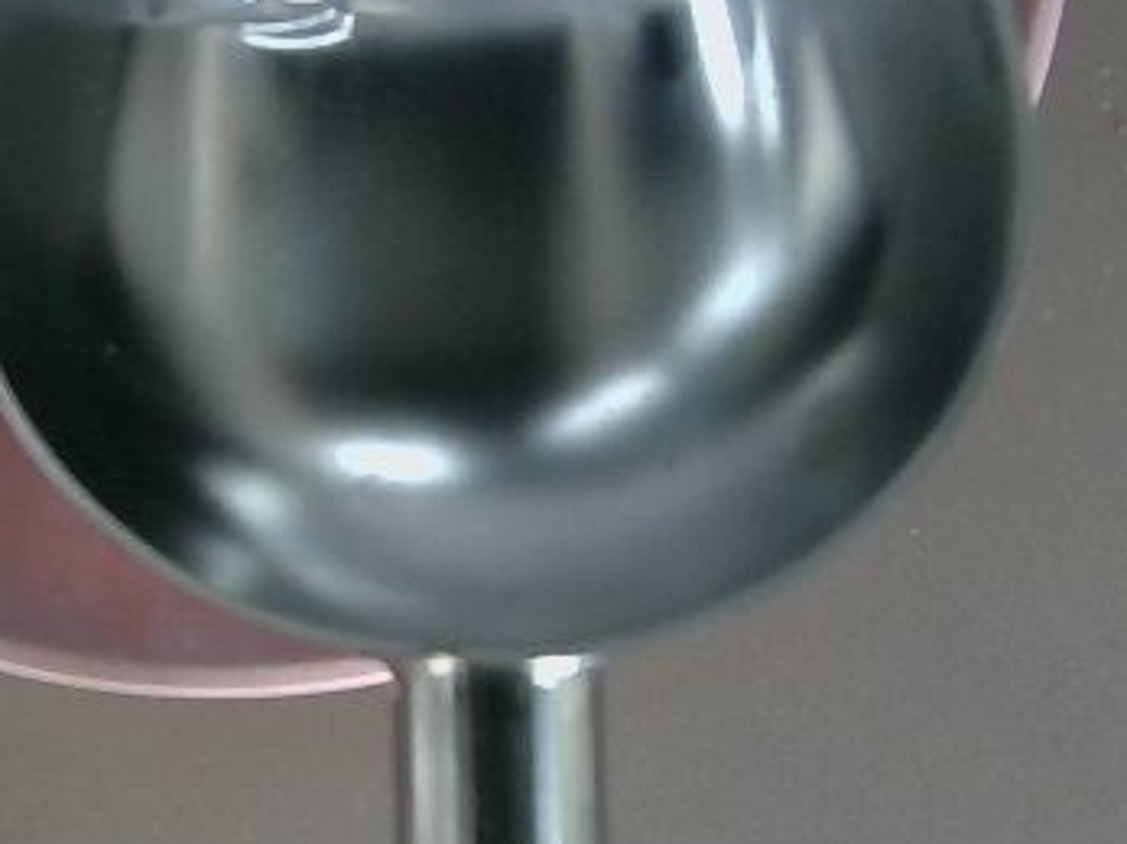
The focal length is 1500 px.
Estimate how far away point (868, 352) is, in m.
0.142
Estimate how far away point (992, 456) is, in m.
0.279
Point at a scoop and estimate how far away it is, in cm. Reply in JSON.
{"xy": [485, 326], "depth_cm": 13.9}
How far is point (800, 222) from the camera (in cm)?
14.2
